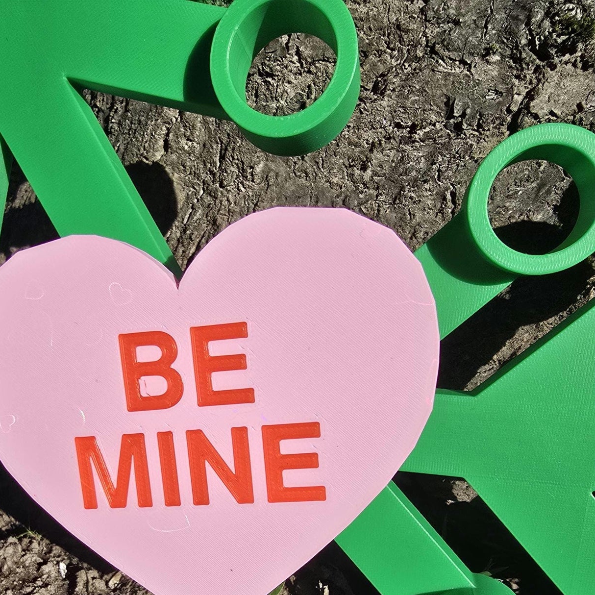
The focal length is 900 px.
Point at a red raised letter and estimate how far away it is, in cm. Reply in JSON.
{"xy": [218, 364], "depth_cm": 34.2}
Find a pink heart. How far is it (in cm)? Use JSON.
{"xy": [294, 375], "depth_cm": 33.8}
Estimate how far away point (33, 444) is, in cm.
36.4
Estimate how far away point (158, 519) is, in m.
0.358
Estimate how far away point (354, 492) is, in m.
0.342
